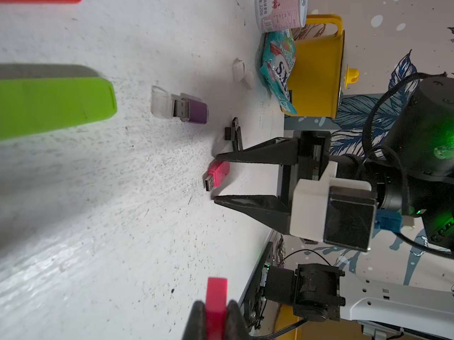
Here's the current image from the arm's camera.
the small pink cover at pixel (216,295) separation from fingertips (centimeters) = 0.6
